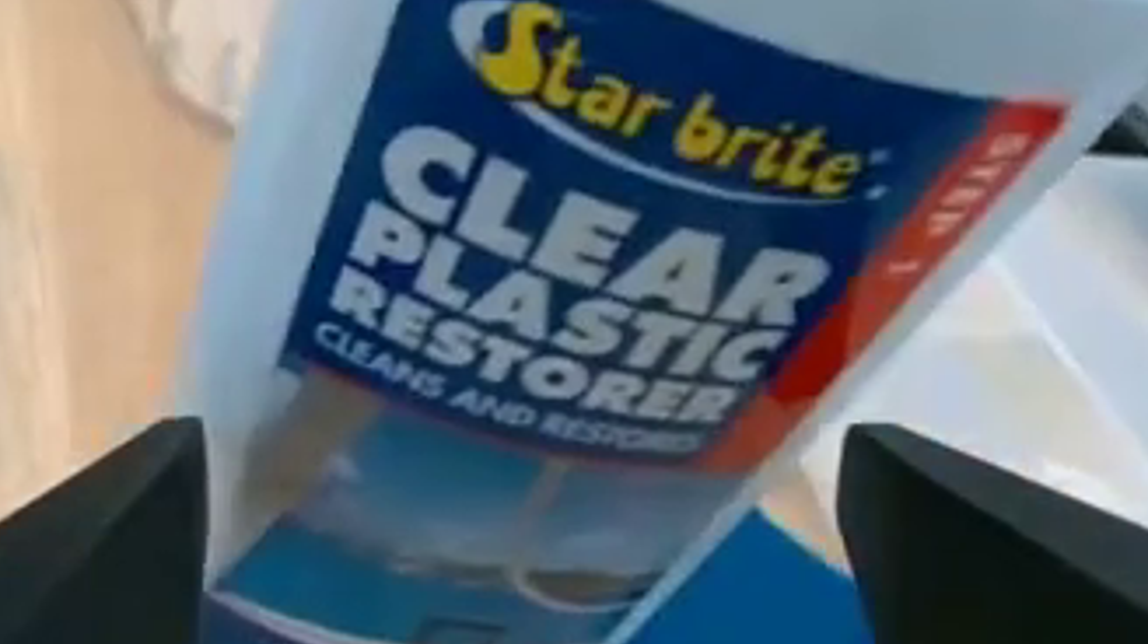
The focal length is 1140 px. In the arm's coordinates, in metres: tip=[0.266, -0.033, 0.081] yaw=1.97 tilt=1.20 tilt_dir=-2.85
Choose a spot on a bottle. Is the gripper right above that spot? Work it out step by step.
Bottle: pixel (656, 306)
Spot straight below the gripper: (540, 466)
Gap right in the image ~ 0.003 m
Gap up in the image ~ 0.002 m
Image right, in the arm's axes = (cos(yaw), sin(yaw)) = (cos(1.97), sin(1.97)) = (-0.389, 0.921)
Image up, in the arm's axes = (-sin(yaw), cos(yaw)) = (-0.921, -0.389)
Move = gap right * image right + gap up * image up = 0.003 * (-0.389, 0.921) + 0.002 * (-0.921, -0.389) = (-0.003, 0.002) m
New position = tip + move = (0.266, -0.033) + (-0.003, 0.002) = (0.263, -0.031) m
Distance to move = sqrt((-0.003)**2 + 0.002**2) = 0.004 m
Lined up (within 0.02 m)? 0.004 < 0.02, so yes
